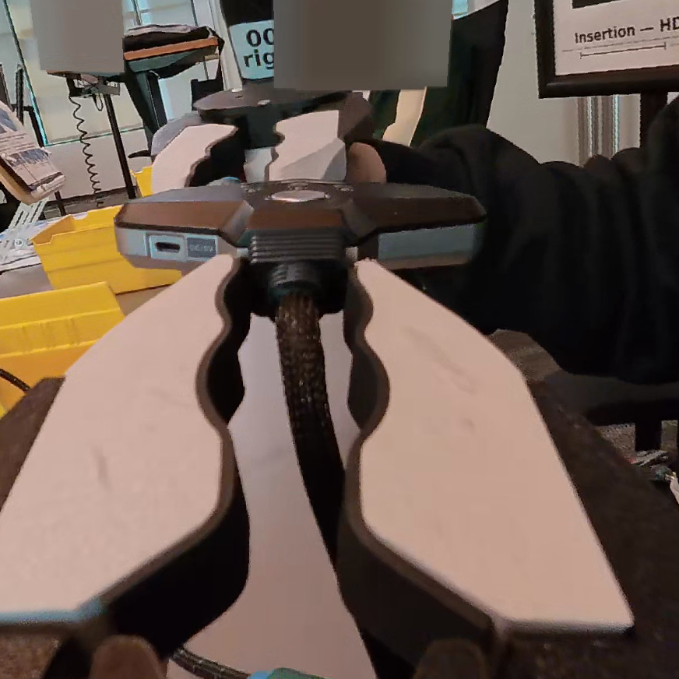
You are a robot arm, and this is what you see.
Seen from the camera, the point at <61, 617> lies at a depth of 6 centimeters.
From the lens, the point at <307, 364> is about 12 centimeters away.
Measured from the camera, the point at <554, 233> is 38 centimeters away.
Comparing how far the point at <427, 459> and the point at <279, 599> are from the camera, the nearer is the point at <427, 459>.
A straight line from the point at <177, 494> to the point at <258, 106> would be 24 centimeters long.
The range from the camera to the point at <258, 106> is 28 centimeters.
